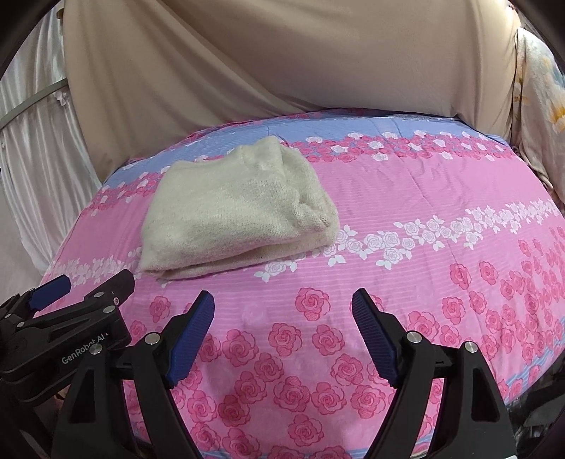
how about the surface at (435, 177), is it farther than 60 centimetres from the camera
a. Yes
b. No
b. No
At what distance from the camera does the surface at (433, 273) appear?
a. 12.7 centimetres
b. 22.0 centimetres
b. 22.0 centimetres
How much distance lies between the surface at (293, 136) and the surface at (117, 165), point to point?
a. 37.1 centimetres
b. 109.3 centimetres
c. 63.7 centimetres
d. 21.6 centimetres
c. 63.7 centimetres
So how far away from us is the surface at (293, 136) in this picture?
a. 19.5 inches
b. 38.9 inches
a. 19.5 inches
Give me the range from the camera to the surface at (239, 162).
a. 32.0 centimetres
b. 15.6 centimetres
a. 32.0 centimetres
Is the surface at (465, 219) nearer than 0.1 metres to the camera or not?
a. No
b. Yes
a. No
